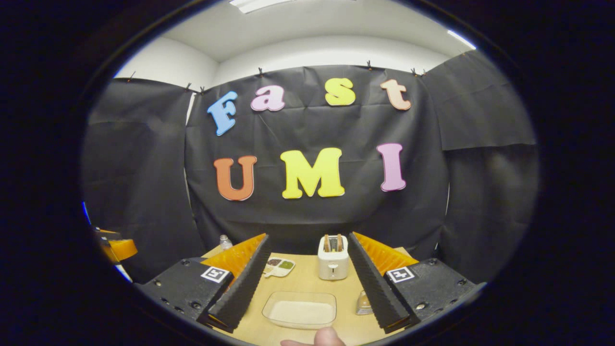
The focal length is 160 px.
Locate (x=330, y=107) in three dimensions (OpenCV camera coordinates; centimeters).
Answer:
(13.2, -47.6, 85.4)

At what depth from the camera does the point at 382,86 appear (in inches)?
31.56

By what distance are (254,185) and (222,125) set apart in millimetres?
518

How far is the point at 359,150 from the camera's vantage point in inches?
33.04

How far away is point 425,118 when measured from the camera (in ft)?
2.462

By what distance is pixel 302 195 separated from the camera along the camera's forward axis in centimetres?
87.5

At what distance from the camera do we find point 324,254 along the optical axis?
1.703 feet

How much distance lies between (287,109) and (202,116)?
622 millimetres

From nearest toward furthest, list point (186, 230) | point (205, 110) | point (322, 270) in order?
point (322, 270)
point (186, 230)
point (205, 110)

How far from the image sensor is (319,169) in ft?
2.854

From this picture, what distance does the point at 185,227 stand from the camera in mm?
736

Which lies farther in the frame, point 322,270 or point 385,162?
point 385,162

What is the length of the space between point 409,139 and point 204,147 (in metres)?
1.300

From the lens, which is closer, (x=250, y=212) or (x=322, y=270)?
(x=322, y=270)

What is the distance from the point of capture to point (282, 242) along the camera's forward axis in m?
0.860

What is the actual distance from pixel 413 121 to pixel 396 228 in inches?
30.60

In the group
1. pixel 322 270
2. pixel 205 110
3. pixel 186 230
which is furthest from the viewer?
pixel 205 110

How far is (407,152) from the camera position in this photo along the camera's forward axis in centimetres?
77.6

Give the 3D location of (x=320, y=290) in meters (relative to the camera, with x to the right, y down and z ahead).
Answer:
(0.045, 0.508, 0.440)

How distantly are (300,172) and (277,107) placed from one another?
1.598 feet

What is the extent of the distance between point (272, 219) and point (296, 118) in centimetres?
69.5

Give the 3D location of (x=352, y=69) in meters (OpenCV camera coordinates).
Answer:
(0.320, -0.877, 0.829)
